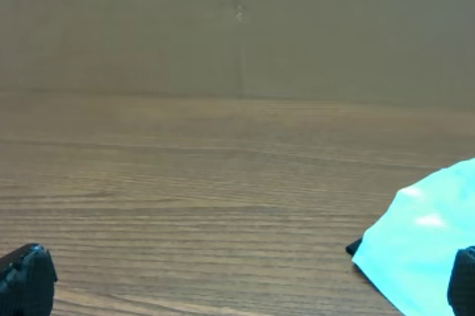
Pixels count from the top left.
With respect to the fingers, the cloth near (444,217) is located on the right.
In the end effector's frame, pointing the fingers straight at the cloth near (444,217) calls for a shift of 16.7 cm to the right and 16.8 cm down.
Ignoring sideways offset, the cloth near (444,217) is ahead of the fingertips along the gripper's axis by 23.0 cm.
